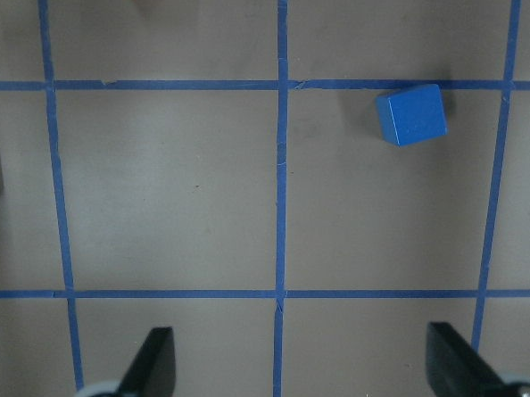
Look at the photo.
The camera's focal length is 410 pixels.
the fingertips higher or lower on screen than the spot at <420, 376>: higher
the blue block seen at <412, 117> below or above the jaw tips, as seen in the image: above
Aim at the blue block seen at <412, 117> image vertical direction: up
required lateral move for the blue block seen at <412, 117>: right
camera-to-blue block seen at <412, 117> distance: 39.5 cm
